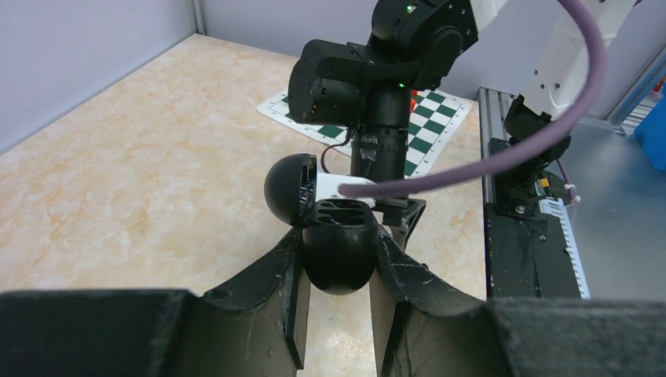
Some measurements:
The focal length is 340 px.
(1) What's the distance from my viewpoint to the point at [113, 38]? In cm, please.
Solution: 65.5 centimeters
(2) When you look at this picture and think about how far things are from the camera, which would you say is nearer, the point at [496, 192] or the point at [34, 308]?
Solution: the point at [34, 308]
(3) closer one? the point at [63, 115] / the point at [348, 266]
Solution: the point at [348, 266]
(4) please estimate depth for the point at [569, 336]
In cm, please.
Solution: 3.1 centimeters
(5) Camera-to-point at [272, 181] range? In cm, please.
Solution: 10.4 centimeters
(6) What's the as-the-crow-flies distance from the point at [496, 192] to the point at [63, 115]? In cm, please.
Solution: 74.5 centimeters
